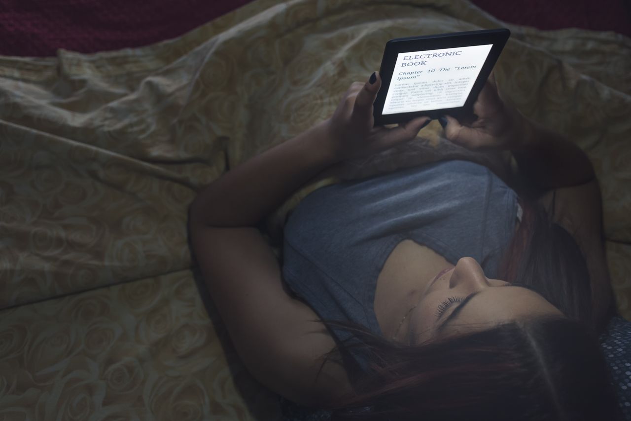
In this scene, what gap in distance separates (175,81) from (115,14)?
30 centimetres

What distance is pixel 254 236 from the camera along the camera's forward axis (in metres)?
0.82

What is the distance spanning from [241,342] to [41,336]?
1.19 feet

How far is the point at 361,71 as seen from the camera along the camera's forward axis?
2.94 feet

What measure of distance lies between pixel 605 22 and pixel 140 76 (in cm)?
119

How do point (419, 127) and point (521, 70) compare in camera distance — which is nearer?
point (419, 127)

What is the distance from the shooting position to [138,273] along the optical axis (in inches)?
33.8

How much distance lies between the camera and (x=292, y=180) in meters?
0.78

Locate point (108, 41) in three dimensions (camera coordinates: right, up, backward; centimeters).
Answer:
(-48, 40, -108)

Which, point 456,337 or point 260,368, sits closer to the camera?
point 456,337

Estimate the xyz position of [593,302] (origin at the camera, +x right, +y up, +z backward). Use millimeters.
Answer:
(429, -142, -710)

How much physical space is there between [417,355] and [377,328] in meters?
0.09

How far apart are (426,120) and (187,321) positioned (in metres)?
0.55

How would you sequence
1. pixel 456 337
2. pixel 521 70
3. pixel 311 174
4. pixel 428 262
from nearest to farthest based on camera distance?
pixel 456 337
pixel 428 262
pixel 311 174
pixel 521 70

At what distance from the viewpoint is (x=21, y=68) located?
97cm

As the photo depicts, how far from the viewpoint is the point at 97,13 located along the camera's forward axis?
3.56ft

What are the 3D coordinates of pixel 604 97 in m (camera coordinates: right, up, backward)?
(0.61, 0.24, -0.97)

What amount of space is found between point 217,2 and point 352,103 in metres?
0.67

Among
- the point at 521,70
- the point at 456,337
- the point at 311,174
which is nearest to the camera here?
the point at 456,337

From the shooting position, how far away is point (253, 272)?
746 mm

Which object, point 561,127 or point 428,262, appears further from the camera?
point 561,127

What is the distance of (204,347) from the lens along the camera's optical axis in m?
0.83

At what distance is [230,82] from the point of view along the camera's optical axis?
94cm
